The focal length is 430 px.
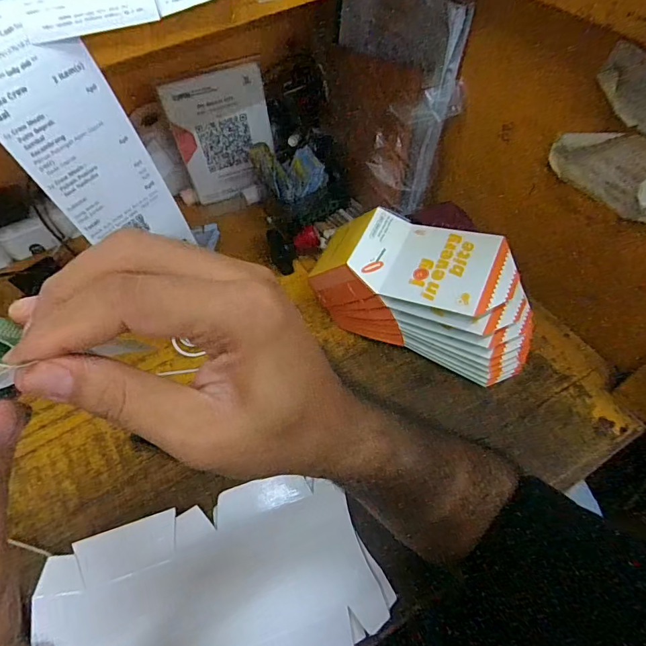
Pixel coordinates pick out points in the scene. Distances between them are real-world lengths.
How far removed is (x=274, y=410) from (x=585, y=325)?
0.507 metres

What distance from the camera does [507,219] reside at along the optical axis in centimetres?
57.4

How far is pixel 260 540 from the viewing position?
0.456m

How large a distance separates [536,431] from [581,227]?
0.236 metres

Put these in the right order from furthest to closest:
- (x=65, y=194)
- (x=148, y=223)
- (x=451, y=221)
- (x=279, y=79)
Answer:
(x=279, y=79) > (x=451, y=221) > (x=148, y=223) > (x=65, y=194)

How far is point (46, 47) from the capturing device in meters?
0.267

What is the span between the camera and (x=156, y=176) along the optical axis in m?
0.362

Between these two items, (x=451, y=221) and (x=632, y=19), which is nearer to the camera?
(x=632, y=19)

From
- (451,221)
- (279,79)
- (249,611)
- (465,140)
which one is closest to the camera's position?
(249,611)

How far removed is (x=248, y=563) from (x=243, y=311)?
0.385 m

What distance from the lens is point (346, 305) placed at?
53.9 cm

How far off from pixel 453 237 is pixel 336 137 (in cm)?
26.6

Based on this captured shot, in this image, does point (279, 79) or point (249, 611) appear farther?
point (279, 79)

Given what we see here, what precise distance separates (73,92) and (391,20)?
0.411 m

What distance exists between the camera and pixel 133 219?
1.218 feet

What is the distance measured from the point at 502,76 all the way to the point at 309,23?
1.000 ft

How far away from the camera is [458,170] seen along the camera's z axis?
59.4 centimetres

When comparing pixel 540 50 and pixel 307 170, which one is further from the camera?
pixel 307 170

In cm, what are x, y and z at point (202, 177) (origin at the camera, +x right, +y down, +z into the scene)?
(-19.5, -23.5, 69.7)

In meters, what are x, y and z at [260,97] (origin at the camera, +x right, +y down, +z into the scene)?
(-0.092, -0.330, 0.632)

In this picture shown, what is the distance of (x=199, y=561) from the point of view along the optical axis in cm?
44.5

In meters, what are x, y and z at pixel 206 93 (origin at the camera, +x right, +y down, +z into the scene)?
(-0.163, -0.322, 0.604)

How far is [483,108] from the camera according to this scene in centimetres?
52.2
